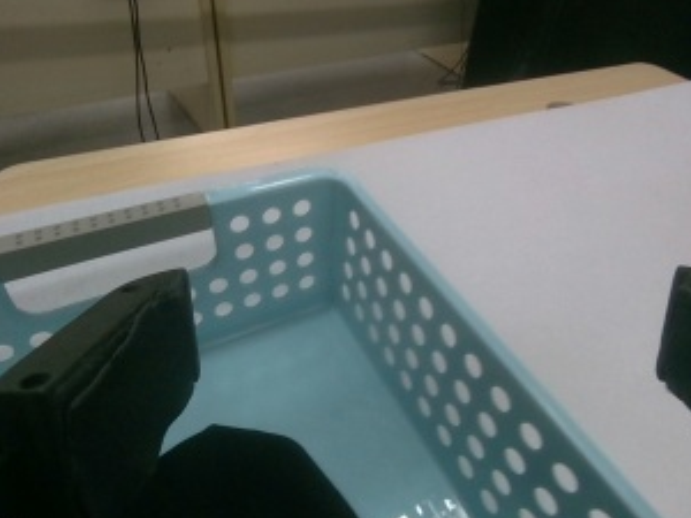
**Question:** Farther one, point <401, 259> or point <595, 90>?
**Answer:** Point <595, 90>

**Question:** Compare the depth of point <452, 387> and point <399, 31>. Which is farther?
**Answer:** Point <399, 31>

**Question:** How far into the scene is point <415, 311>, counting from the camera?
**Answer:** 20.1cm

**Question:** Point <415, 261> — depth?
**Answer:** 19.3cm

